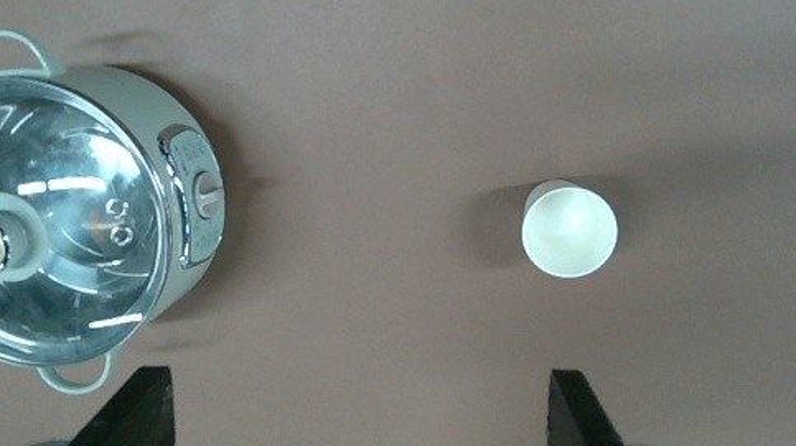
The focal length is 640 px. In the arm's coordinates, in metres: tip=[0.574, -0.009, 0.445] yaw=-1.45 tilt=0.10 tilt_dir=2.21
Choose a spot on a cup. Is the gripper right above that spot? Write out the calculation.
Cup: at (569, 231)
Spot straight below the gripper: (432, 162)
Offset right in the picture ≈ 0.115 m
Offset up in the picture ≈ -0.048 m
Picture right, in the arm's axes = (cos(yaw), sin(yaw)) = (cos(-1.45), sin(-1.45)) = (0.121, -0.993)
Picture up, in the arm's axes = (-sin(yaw), cos(yaw)) = (0.993, 0.121)
Move = offset right * picture right + offset up * picture up = 0.115 * (0.121, -0.993) + (-0.048) * (0.993, 0.121) = (-0.034, -0.120) m
New position = tip + move = (0.574, -0.009) + (-0.034, -0.120) = (0.540, -0.129) m
Length of the move = sqrt((-0.034)^2 + (-0.120)^2) = 0.125 m
Lined up (within 0.02 m)? 0.125 >= 0.02, so no
